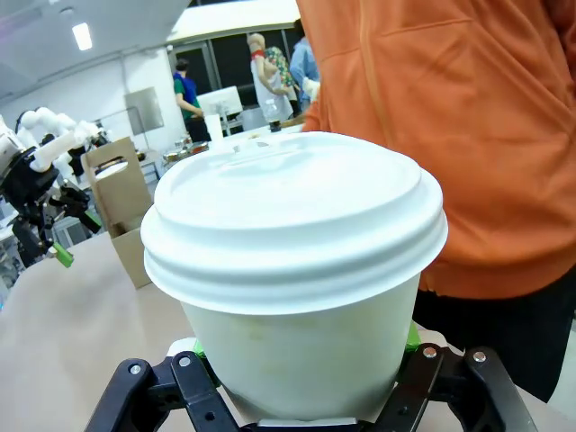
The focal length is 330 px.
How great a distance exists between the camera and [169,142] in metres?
5.94

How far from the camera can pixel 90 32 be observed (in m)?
3.32

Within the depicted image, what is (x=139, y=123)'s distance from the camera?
556.0cm

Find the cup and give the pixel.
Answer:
(297, 298)

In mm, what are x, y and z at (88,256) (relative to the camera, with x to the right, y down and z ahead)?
(-454, 78, 650)

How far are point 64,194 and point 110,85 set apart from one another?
605.2 cm

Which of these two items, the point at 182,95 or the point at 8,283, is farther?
the point at 182,95

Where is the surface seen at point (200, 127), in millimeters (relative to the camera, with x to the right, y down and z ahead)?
(-1189, -1288, 4218)

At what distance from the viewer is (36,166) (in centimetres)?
35.0

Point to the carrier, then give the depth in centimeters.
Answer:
[121,193], 51.1 centimeters

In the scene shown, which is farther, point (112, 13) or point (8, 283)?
point (112, 13)

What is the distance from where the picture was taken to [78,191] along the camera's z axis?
0.46 metres

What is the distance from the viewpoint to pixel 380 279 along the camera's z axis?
69 mm

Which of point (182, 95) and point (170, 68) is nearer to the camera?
point (182, 95)

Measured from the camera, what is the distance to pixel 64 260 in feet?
1.26

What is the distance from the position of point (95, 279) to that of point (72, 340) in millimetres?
186

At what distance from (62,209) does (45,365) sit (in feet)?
0.79

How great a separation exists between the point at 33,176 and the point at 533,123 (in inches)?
22.38

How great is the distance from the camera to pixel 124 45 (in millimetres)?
4600
